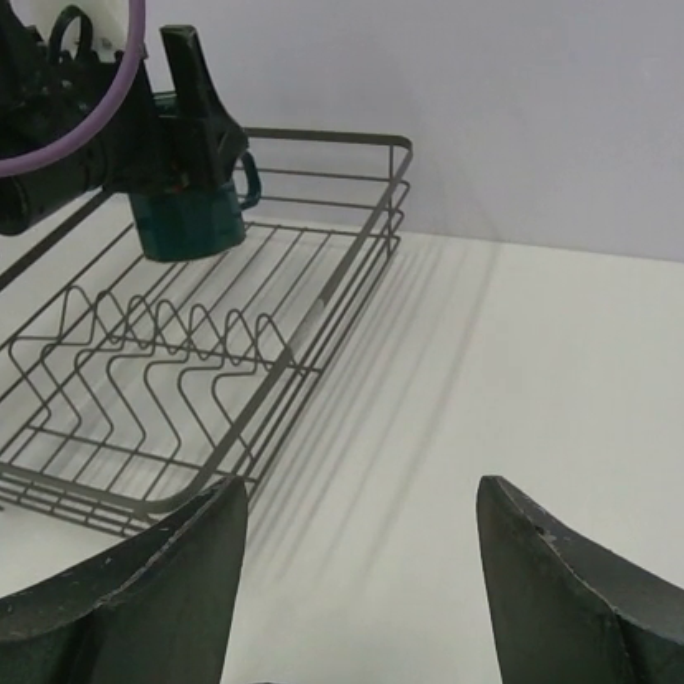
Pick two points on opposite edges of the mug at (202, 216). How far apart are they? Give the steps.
Physical size ~ 5.0 cm
Edge pixels: (192, 189), (216, 253)
Apparent size = sqrt((216 - 192)**2 + (253 - 189)**2) = 68 px
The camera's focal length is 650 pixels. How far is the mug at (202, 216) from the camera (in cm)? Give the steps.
Distance = focal length * physical size / apparent size = 650 * 5.0 / 68 = 47.8 cm
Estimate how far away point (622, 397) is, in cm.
47.9
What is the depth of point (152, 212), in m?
0.468
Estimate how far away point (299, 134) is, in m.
0.603
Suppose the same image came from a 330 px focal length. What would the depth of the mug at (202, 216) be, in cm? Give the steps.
Distance = focal length * physical size / apparent size = 330 * 5.0 / 68 = 24.3 cm
